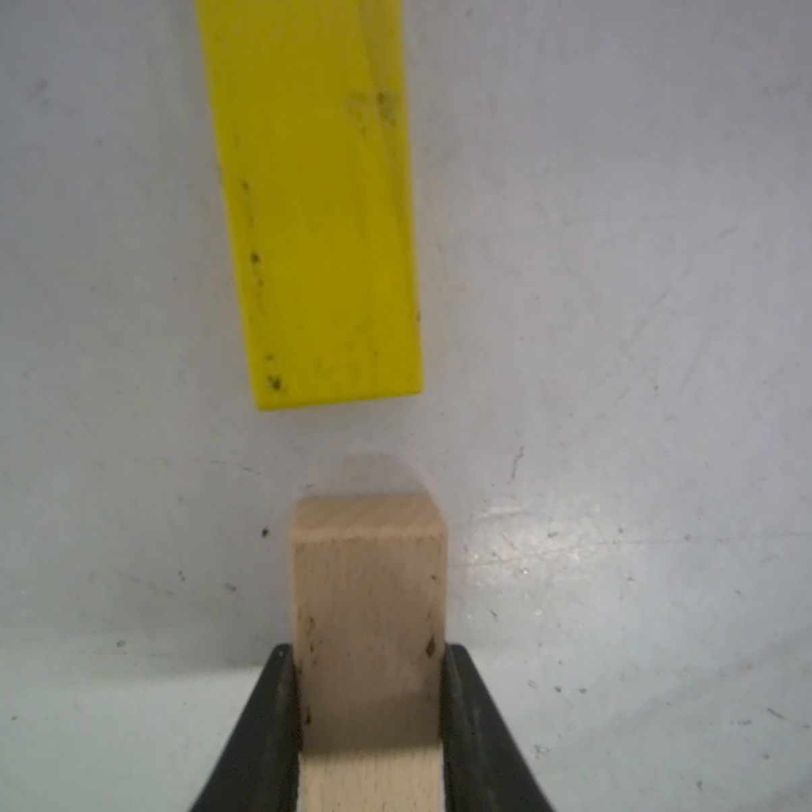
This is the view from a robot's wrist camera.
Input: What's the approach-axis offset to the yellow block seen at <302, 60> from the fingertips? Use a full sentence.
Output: Counting only the direction the gripper points, the yellow block seen at <302, 60> is ahead of the jaw tips by 1.3 cm.
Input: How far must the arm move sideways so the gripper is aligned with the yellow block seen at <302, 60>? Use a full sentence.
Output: To line the gripper up with the yellow block seen at <302, 60>, it needs to move 0.8 cm to the left.
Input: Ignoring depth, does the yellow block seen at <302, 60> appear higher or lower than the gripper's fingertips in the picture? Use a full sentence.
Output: The yellow block seen at <302, 60> is higher in the picture.
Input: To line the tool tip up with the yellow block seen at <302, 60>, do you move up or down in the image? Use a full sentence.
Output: From the wrist cam's viewpoint, getting the tool on the yellow block seen at <302, 60> means going up.
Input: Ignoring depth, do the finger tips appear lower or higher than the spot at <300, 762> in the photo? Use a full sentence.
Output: In the photo, the finger tips appear higher than the spot at <300, 762>.
